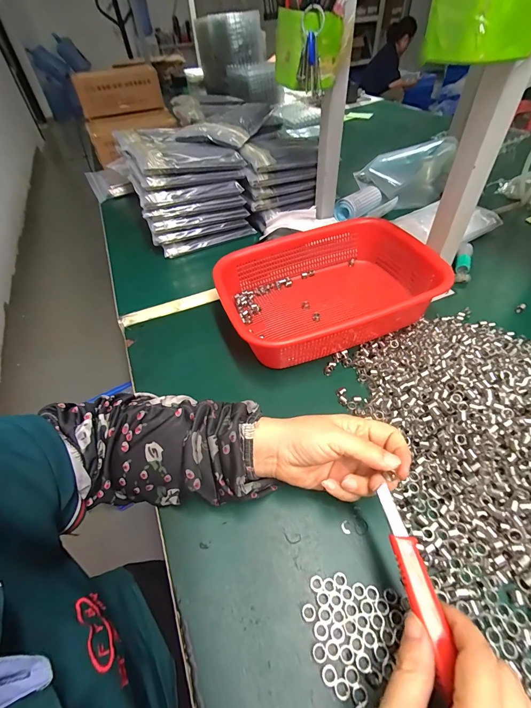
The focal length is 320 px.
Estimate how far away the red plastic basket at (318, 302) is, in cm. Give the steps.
Opposite edges: (231, 325), (444, 260)
Real size ≈ 31.6 cm
Size in the image = √((444 - 231)² + (325 - 260)²) = 223 px
Depth = focal length × real size / size in the image = 320 × 31.6 / 223 = 45.3 cm
